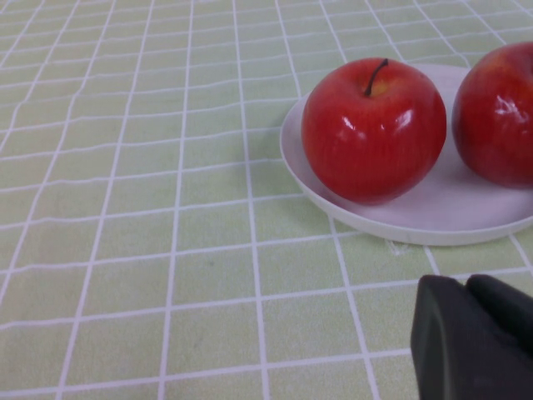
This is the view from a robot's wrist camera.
> To move the apple at pixel (375,116) onto the spot where the white plate at pixel (454,208) is, which way and how far in camera left/right, up/down and forward/back?
right by 5.6cm; down by 4.8cm; forward by 4.0cm
> The apple wider than 10cm?
no
